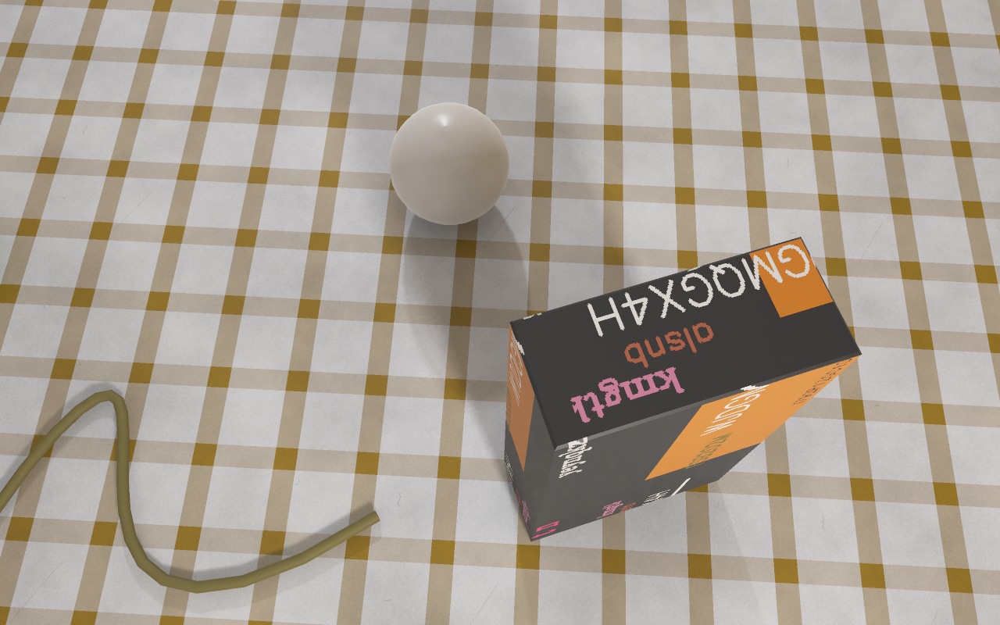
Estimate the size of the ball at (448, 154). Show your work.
Actual size ≈ 5.4 cm
Endpoints: (448, 103), (448, 224)
Size in pixels = 224 − 103 = 121 px
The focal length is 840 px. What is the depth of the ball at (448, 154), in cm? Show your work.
Distance from the camera = focal length × actual size / size in pixels = 840 × 5.4 / 121 = 37.5 cm
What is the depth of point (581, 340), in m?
0.223
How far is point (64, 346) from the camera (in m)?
0.391
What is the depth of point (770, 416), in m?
0.264
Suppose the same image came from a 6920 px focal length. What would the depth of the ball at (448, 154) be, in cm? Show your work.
Distance from the camera = focal length × actual size / size in pixels = 6920 × 5.4 / 121 = 308.8 cm
